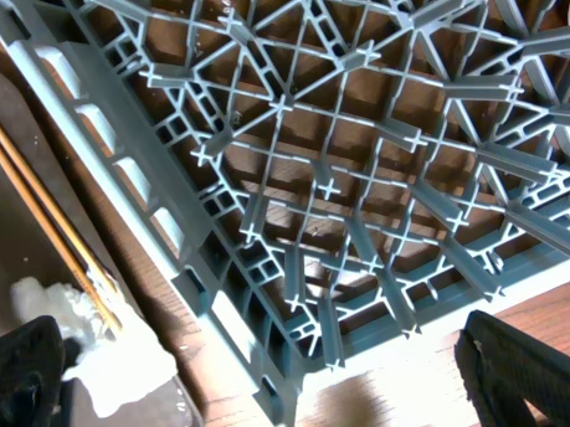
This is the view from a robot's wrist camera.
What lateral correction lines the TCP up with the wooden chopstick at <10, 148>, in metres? It comes to 0.203 m to the left.
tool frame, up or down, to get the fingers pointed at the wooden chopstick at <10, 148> It's down.
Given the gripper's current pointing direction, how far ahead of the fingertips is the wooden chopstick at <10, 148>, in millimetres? Close to 246 mm.
